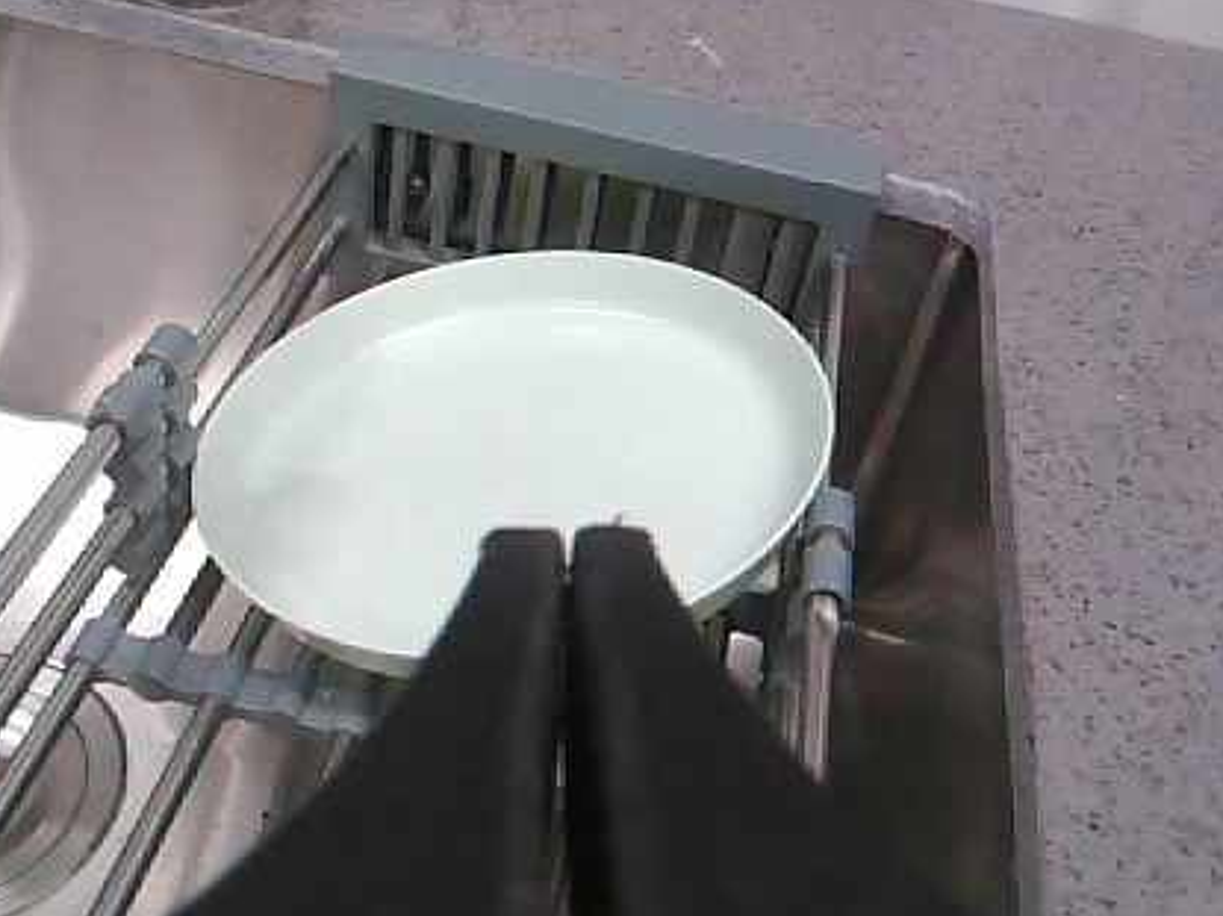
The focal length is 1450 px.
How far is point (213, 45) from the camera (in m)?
0.52
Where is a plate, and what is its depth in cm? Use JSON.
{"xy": [564, 390], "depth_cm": 46.0}
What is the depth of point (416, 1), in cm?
56.4
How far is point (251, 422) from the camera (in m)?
0.44
